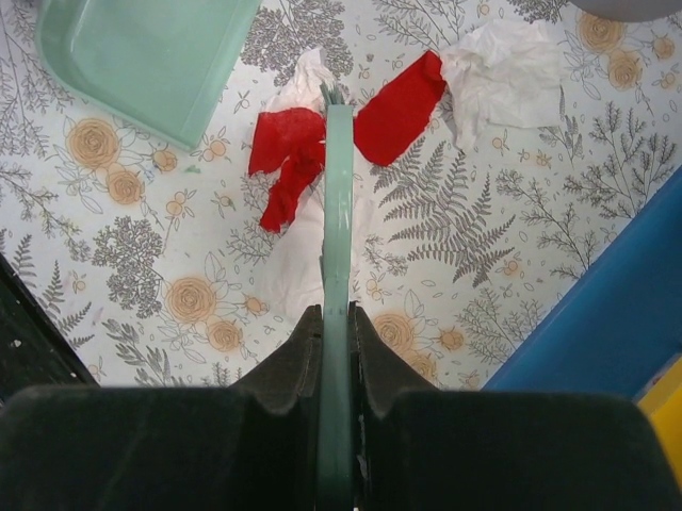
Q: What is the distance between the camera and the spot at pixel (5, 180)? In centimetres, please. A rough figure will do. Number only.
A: 33
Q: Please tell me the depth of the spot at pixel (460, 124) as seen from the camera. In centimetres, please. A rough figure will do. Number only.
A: 34
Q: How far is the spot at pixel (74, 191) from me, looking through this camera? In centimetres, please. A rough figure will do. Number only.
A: 34
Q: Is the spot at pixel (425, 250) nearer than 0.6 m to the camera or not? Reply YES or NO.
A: YES
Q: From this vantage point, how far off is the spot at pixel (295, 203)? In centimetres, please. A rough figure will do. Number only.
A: 34
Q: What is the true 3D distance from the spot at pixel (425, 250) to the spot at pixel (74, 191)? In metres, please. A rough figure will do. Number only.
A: 0.29
